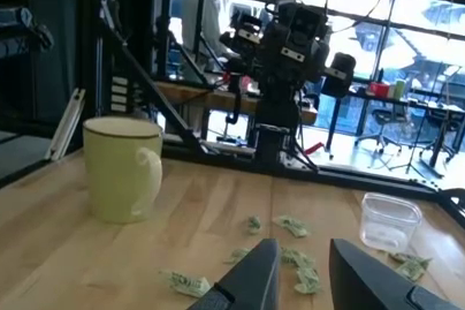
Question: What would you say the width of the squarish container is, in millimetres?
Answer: That'd be about 72 millimeters.

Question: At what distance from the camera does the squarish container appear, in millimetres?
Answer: It's about 534 millimeters away.

